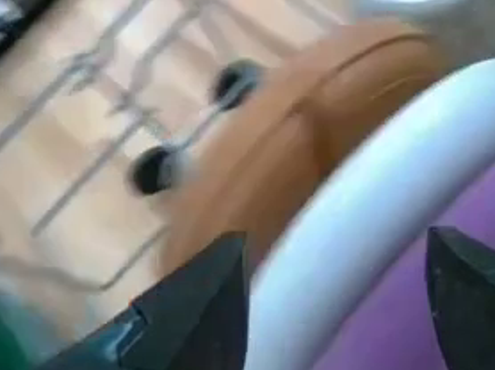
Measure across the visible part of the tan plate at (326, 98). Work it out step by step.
True size ≈ 14.1 cm
Opposite edges: (162, 270), (403, 25)
Size in the image = sqrt((403 - 162)^2 + (270 - 25)^2) = 344 px
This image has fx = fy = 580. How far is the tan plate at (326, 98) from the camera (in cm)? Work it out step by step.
Distance = focal length * true size / size in the image = 580 * 14.1 / 344 = 23.8 cm
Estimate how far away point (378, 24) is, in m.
0.248
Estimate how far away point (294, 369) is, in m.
0.184
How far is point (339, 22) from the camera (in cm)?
46.7
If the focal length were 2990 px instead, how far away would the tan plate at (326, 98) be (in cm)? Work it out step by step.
Distance = focal length * true size / size in the image = 2990 * 14.1 / 344 = 122.6 cm
